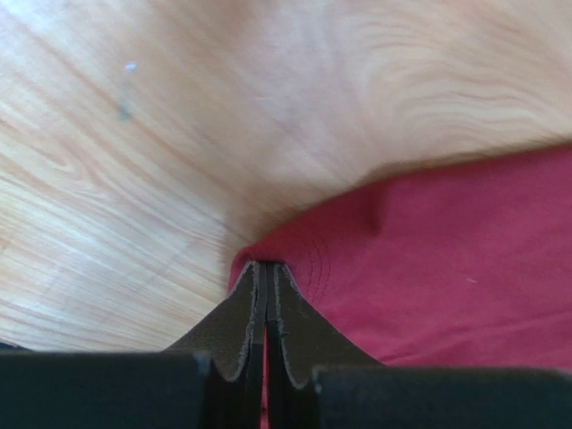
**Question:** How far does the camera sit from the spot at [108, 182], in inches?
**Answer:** The depth is 5.6 inches.

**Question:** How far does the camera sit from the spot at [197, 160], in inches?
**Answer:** The depth is 5.7 inches.

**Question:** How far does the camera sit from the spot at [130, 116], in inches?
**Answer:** The depth is 5.2 inches.

